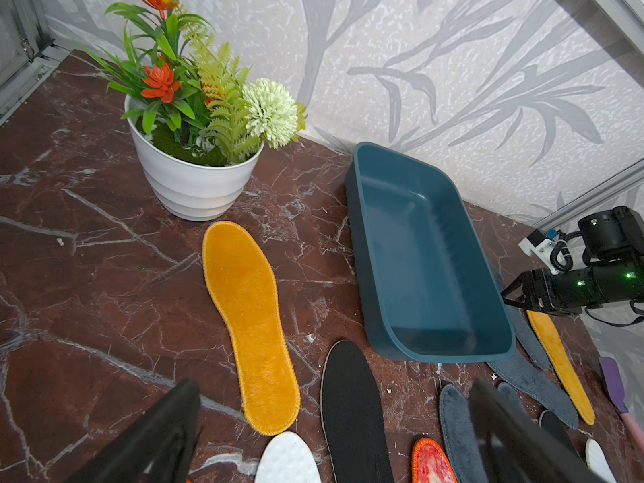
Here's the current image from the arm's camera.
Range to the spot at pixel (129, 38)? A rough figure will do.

The camera is 23 centimetres from the spot at pixel (129, 38).

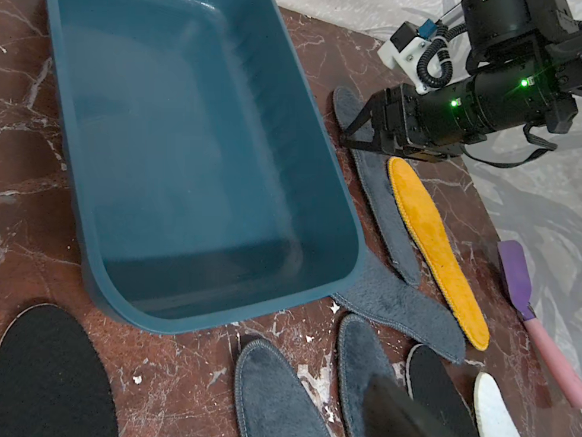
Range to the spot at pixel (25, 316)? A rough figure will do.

The camera is 23 centimetres from the spot at pixel (25, 316).

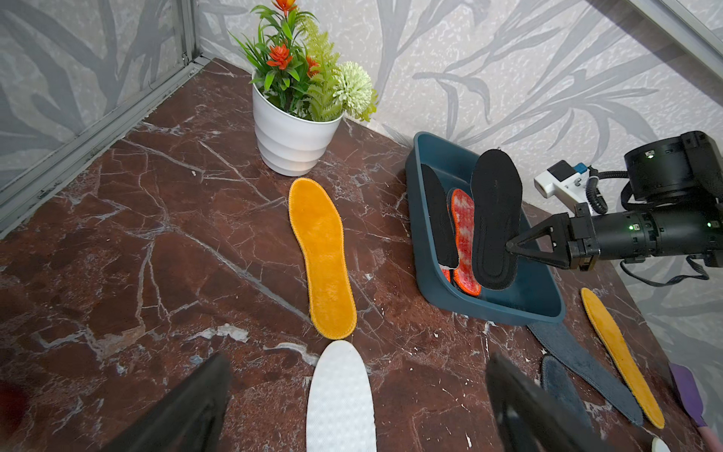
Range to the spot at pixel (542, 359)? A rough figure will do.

The camera is 42 centimetres from the spot at pixel (542, 359).

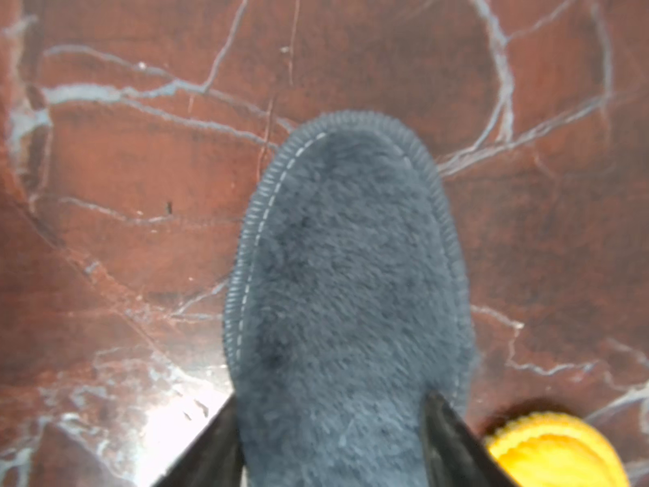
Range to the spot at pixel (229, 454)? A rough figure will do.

The camera is 7 centimetres from the spot at pixel (229, 454).

